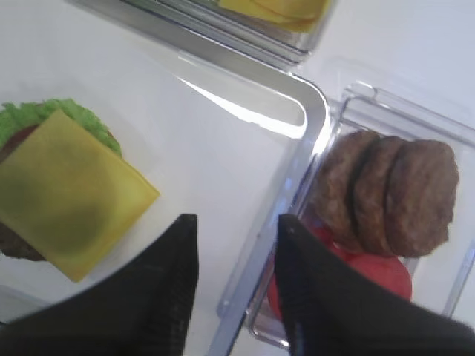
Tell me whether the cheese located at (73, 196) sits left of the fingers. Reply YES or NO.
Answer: YES.
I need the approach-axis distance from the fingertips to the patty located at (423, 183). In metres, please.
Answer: Approximately 0.136 m.
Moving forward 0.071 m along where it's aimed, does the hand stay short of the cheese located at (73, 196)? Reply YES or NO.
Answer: YES.
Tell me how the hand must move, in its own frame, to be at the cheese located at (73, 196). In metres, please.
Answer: Move 0.113 m to the left, 0.036 m down and 0.126 m forward.
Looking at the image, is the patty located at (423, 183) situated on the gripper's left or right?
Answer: Pretty sure it's right.
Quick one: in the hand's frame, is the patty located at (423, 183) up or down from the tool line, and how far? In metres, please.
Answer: In the gripper's frame, the vertical correction needed to align with the patty located at (423, 183) is 0.032 m down.
